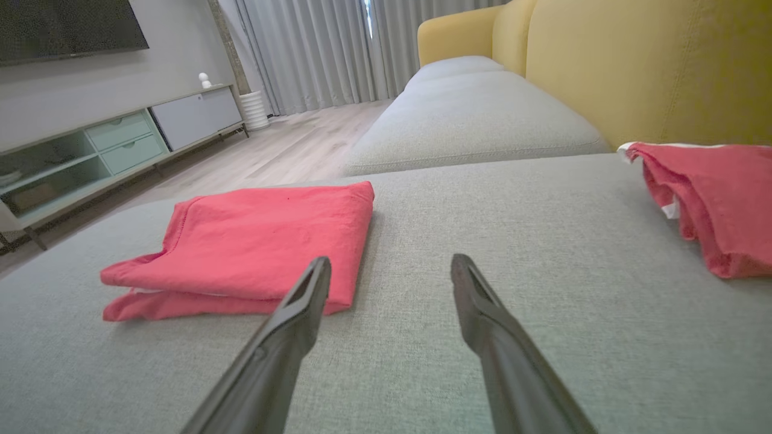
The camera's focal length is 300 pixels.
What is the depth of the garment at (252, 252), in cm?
26.2
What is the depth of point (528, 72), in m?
1.293
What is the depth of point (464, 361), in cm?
17.1
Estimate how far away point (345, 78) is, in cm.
348.6
